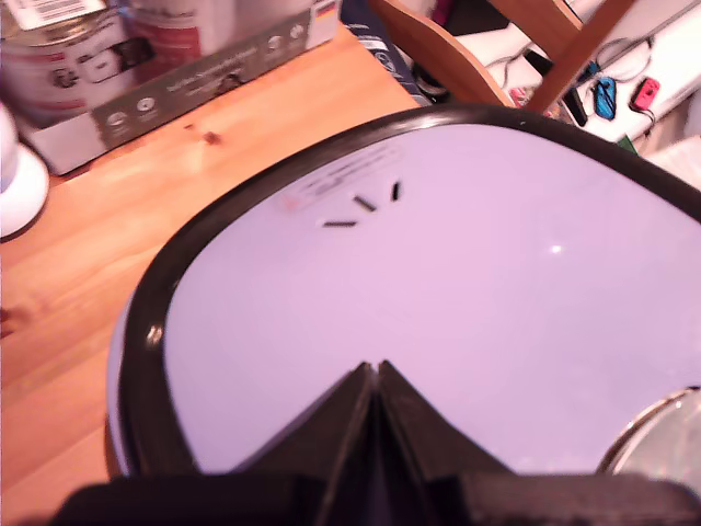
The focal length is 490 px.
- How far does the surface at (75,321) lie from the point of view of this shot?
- Approximately 37.5 centimetres.
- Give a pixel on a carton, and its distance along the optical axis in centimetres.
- (188,83), 45.0 centimetres
